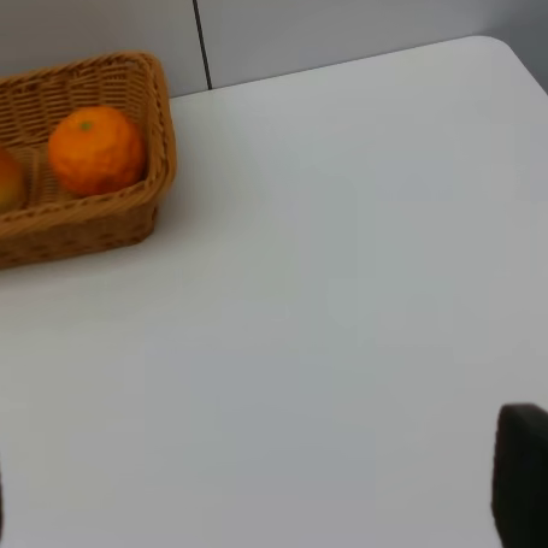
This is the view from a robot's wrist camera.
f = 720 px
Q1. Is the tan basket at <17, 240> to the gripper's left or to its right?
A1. Left.

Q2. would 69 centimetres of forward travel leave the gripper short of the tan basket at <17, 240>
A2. No.

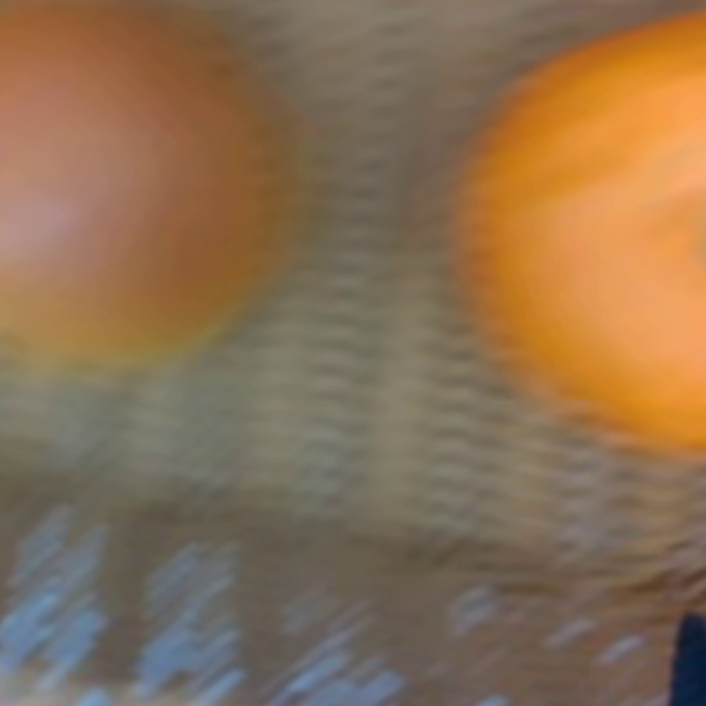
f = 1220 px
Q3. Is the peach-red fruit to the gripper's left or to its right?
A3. Left.

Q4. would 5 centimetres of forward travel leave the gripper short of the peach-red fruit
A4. Yes.

